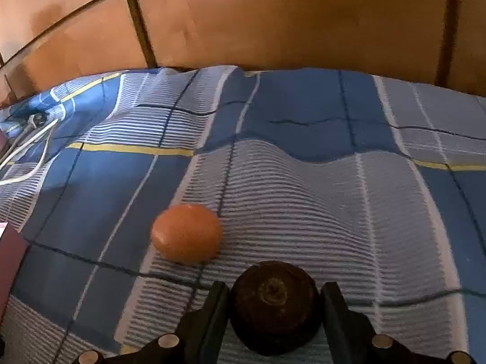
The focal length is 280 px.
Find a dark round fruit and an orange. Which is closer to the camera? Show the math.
Dark round fruit: pixel (275, 313), depth ≈ 10.3 cm
Orange: pixel (186, 233), depth ≈ 13.3 cm
Compare the depths: 10.3 < 13.3
Answer: dark round fruit
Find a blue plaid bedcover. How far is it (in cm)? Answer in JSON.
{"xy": [370, 194], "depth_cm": 16.1}
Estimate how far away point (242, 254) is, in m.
0.15
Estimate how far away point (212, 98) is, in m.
0.24
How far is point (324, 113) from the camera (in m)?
0.22
